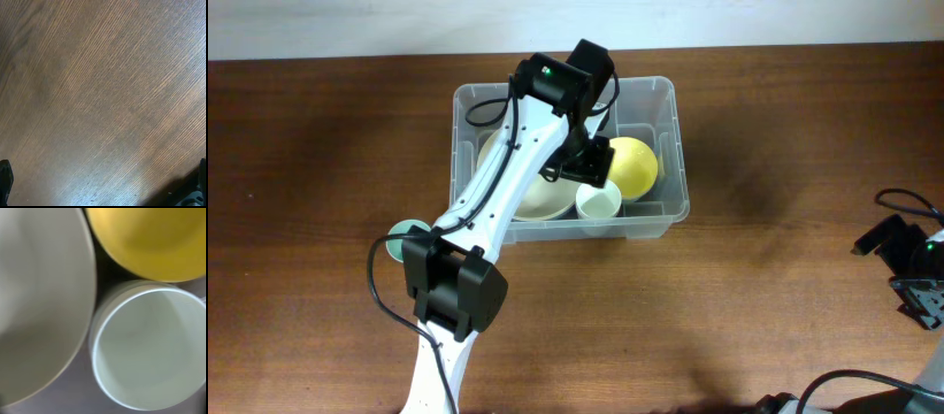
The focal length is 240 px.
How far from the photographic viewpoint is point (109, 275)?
0.729ft

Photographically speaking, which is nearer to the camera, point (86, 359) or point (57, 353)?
point (57, 353)

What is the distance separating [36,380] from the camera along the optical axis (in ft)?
0.580

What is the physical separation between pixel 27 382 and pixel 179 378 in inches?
4.40

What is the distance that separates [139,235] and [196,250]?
1.80 inches

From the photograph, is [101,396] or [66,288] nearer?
[66,288]

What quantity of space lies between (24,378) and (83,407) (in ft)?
0.409

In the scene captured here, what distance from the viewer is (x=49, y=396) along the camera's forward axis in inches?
10.74

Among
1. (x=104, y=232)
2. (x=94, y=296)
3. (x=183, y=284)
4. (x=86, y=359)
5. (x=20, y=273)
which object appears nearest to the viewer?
(x=94, y=296)

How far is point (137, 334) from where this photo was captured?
0.224 meters

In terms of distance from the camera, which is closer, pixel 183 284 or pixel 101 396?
pixel 183 284

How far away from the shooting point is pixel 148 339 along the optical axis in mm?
213

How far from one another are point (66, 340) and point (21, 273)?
0.067 m

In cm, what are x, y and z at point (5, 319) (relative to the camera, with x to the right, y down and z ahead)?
(-8.3, 0.8, 20.4)

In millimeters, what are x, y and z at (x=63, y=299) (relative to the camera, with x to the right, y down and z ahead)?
(-30, -9, 182)

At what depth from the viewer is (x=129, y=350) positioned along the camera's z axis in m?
0.213

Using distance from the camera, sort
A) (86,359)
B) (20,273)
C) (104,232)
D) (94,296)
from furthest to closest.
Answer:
(86,359)
(20,273)
(104,232)
(94,296)

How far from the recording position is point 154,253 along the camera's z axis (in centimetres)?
19.6

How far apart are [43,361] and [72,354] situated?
0.101 feet

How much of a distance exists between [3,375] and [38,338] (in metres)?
0.040

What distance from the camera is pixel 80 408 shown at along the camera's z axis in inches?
11.15

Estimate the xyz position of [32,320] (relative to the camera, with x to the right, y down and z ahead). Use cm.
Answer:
(-5.9, 0.8, 20.1)

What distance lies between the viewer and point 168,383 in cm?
16.8
